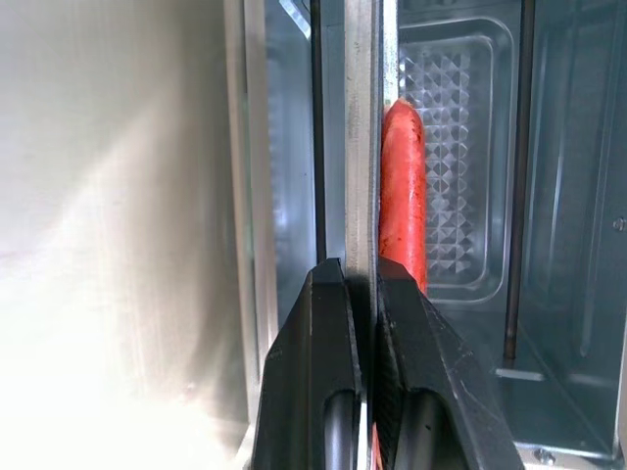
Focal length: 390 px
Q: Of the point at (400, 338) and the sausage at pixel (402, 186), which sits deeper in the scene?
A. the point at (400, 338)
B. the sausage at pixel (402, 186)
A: B
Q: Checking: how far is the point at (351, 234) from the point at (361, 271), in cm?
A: 0.7 centimeters.
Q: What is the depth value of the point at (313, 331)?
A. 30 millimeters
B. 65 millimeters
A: B
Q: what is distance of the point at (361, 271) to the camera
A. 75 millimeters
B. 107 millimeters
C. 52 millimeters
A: A
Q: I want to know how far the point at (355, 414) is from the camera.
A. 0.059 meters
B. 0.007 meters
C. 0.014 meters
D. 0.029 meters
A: A
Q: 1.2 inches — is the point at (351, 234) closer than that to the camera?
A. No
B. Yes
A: A
